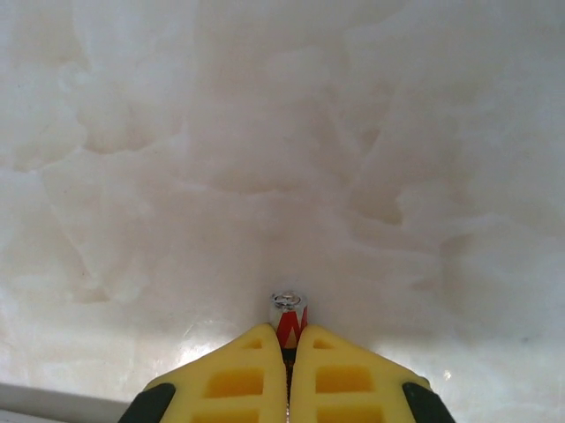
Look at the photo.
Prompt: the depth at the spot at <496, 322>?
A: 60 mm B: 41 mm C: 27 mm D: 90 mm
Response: D

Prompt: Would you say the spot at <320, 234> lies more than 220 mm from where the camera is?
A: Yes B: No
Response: B

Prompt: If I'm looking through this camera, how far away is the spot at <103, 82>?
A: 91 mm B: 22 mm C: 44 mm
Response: A

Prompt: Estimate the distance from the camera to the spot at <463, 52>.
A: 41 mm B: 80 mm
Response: B

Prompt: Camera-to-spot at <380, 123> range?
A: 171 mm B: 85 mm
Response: B

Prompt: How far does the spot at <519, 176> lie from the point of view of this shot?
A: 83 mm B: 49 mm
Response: A

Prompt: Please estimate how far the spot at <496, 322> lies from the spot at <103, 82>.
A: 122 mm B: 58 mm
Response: A

